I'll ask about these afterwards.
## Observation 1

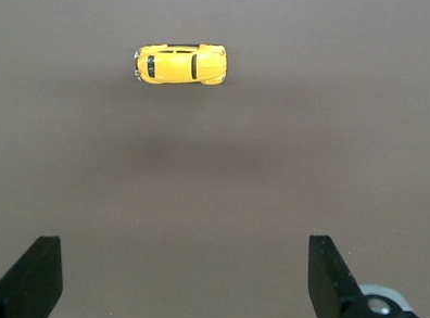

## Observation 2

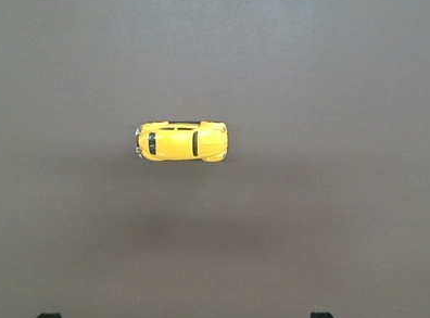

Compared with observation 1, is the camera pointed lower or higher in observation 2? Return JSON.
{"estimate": "higher"}
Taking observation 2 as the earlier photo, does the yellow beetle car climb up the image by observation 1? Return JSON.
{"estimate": "yes"}
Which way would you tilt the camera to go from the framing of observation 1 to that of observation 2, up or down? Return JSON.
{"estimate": "up"}
